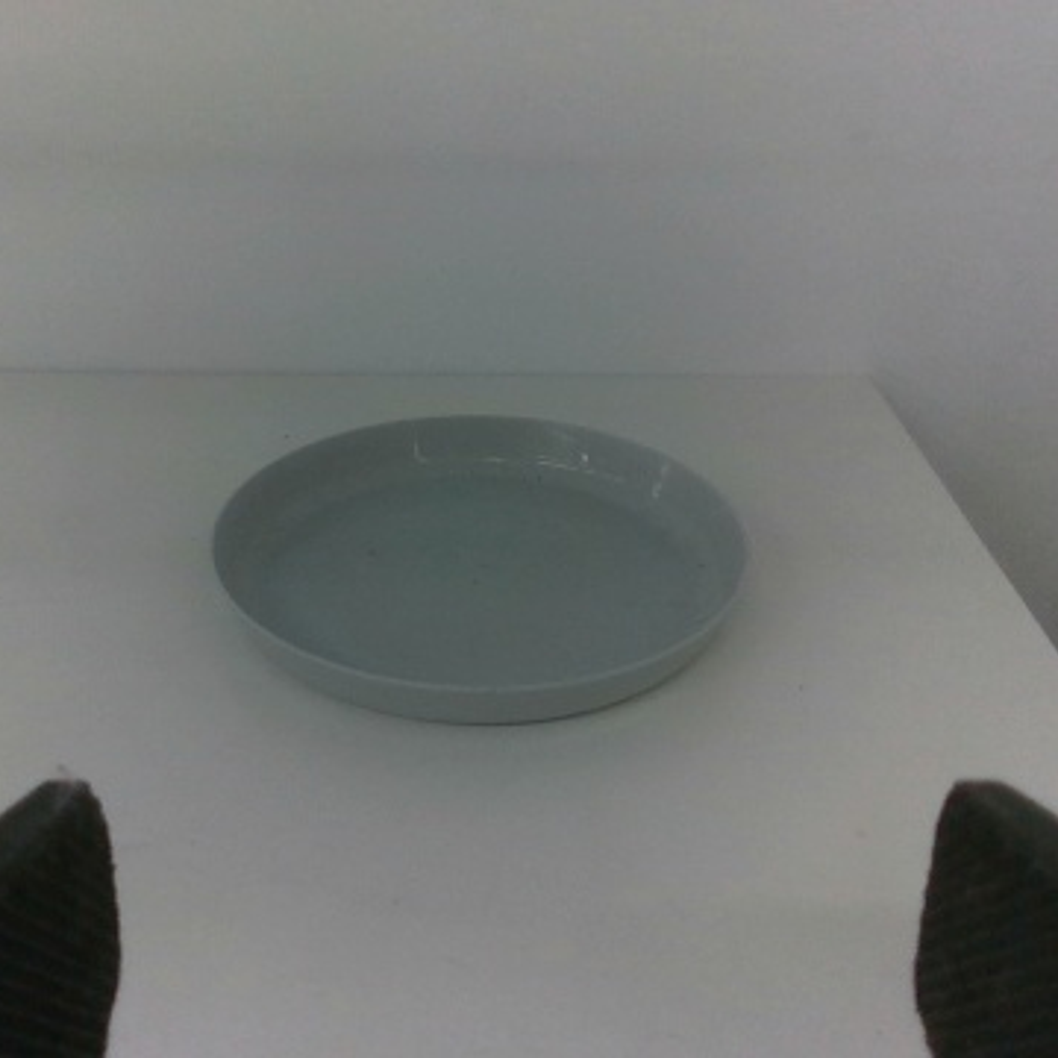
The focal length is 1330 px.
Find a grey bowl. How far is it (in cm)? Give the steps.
Position in the image: (480, 562)
Endpoints: (218, 570), (742, 570)
Span in pixels = 742 - 218 = 524 px
Real span ≈ 18.0 cm
Depth = focal length * real span / span in pixels = 1330 * 18.0 / 524 = 45.7 cm
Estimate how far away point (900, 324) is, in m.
0.646
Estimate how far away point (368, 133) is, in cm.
59.6
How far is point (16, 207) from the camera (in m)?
0.608
